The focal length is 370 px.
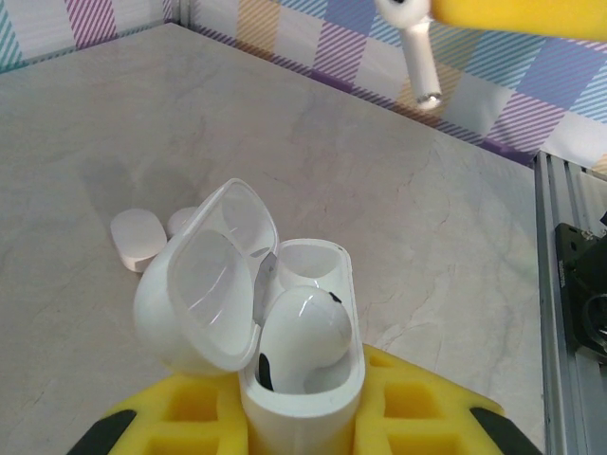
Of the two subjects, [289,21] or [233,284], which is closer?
[233,284]

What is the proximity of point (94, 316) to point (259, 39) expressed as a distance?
2.118 feet

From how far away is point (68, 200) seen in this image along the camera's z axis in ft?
1.17

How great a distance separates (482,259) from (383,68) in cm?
42.0

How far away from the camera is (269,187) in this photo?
1.407ft

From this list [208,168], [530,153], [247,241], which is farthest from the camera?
[530,153]

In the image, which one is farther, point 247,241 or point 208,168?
point 208,168

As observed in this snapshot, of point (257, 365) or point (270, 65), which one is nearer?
point (257, 365)

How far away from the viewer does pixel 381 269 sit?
37.4 centimetres

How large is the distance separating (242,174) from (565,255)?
1.290ft

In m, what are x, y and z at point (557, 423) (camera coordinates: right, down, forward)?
(0.209, 0.157, 0.297)

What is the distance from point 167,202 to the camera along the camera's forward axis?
1.245 ft

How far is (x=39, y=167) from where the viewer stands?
0.38m

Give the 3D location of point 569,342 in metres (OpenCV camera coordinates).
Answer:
(0.262, 0.110, 0.355)

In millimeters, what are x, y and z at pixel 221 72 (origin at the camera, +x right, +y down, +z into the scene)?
(-125, -256, 606)

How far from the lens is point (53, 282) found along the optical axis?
0.29 meters

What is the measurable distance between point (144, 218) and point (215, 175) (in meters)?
0.12

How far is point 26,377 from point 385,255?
0.32m

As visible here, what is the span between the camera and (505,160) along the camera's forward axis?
1.944ft

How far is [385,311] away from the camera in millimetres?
339

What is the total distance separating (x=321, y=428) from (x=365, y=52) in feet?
2.36

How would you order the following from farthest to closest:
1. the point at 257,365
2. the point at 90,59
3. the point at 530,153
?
1. the point at 530,153
2. the point at 90,59
3. the point at 257,365

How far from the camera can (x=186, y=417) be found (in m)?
0.07
